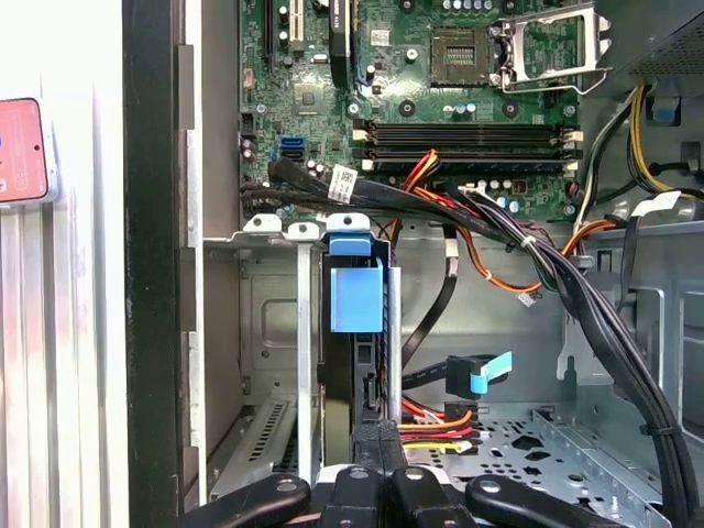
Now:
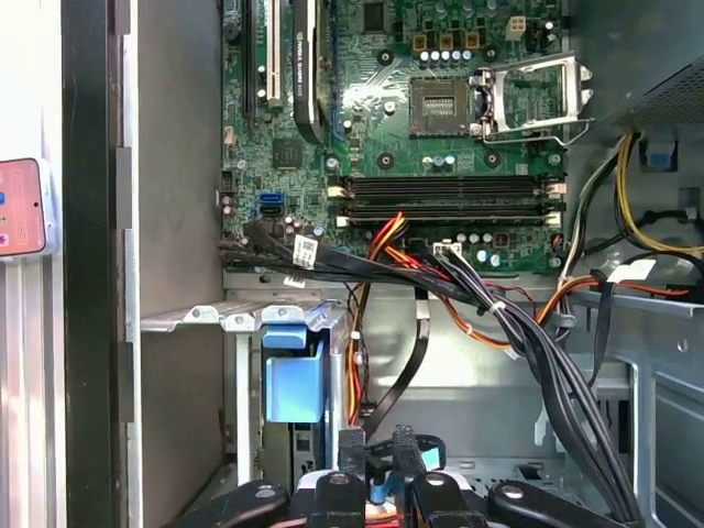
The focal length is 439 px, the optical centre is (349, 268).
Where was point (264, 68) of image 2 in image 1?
[286, 10]
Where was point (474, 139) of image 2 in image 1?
[493, 89]
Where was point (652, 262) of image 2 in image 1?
[678, 193]
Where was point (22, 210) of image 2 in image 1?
[21, 154]
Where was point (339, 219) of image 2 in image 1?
[364, 162]
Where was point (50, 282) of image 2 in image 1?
[50, 230]
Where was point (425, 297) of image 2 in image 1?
[453, 236]
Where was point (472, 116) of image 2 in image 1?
[491, 66]
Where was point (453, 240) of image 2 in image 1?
[476, 185]
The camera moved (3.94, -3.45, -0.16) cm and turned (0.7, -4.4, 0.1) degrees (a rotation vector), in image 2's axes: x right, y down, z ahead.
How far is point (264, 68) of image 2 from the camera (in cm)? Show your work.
In image 1: (286, 10)
Lens distortion: small
With the camera's turn undone = (286, 10) rotated by (-0.7, 4.4, -0.1) degrees = (320, 19)
Parallax in x = 320 - 264 = 56 px
Pixels from centre = 320 - 349 = -29 px
Depth = (focal length × move right - pixels from centre × move ahead) / parallax = (439 × 3.94 - (-29) × (-0.16)) / 56 = (1729.66 - 4.64) / 56 = 1725.02 / 56 = 30.8 cm
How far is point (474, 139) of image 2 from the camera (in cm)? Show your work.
In image 1: (493, 89)
Lens distortion: small
With the camera's turn undone = (493, 89) rotated by (-0.7, 4.4, -0.1) degrees = (530, 90)
Parallax in x = 530 - 474 = 56 px
Pixels from centre = 530 - 349 = 181 px
Depth = (focal length × move right - pixels from centre × move ahead) / parallax = (439 × 3.94 - 181 × (-0.16)) / 56 = (1729.66 - (-28.96)) / 56 = 1758.62 / 56 = 31.4 cm
